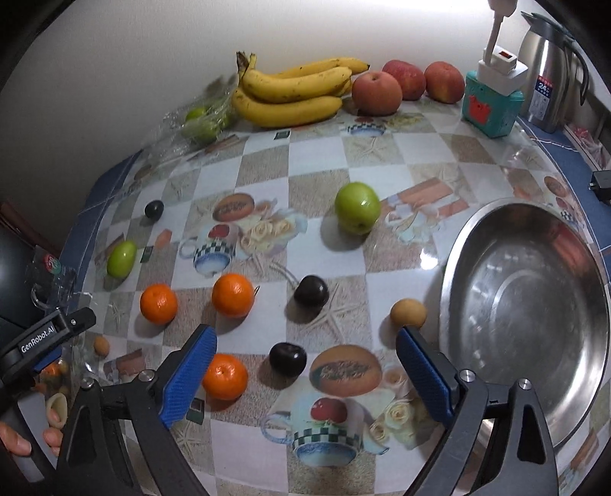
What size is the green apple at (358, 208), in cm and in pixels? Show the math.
Actual size ≈ 3.9 cm
Opposite edges: (336, 195), (377, 219)
Size in pixels = √((377 − 336)² + (219 − 195)²) = 48 px
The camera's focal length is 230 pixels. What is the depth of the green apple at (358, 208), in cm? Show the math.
Depth = focal length × actual size / size in pixels = 230 × 3.9 / 48 = 18.7 cm
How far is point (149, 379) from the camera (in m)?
0.06
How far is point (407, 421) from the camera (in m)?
0.13
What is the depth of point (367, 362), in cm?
15.8
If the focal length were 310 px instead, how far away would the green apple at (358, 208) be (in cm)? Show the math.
Depth = focal length × actual size / size in pixels = 310 × 3.9 / 48 = 25.2 cm
